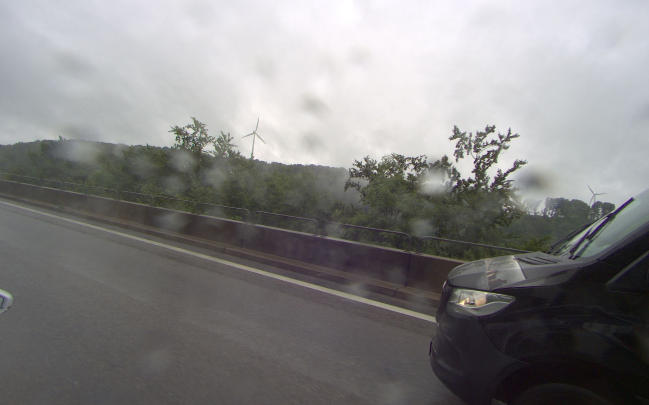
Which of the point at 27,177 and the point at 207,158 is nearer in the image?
the point at 207,158

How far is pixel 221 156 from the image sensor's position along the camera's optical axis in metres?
25.0

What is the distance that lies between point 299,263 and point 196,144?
19938 millimetres

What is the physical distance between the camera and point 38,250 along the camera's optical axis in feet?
22.7

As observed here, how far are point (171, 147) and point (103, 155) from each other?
1845 centimetres

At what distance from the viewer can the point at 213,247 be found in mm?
9500

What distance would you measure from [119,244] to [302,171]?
10.6 metres

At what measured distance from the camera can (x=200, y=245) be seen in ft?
32.1

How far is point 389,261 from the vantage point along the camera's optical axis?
7484 millimetres

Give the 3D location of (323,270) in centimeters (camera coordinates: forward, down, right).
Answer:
(816, 138, -5)

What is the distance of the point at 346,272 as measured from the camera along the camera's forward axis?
7.95 metres

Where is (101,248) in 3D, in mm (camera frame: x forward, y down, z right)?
(7851, 835, -5276)

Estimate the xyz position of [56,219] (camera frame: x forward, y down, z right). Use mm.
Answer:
(11871, 273, -9569)

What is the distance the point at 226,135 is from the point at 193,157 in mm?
2897

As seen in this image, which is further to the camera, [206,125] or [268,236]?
[206,125]

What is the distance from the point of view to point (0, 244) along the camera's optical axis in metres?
6.97

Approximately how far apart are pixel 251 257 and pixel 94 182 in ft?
88.7

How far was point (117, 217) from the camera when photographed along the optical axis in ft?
43.8

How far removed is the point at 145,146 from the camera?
24.8m

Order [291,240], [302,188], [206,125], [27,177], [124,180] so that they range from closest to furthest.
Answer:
[291,240] → [302,188] → [124,180] → [206,125] → [27,177]

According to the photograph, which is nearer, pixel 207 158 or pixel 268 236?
pixel 268 236

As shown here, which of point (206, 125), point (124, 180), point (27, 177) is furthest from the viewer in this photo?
point (27, 177)

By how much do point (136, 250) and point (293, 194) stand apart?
460 inches
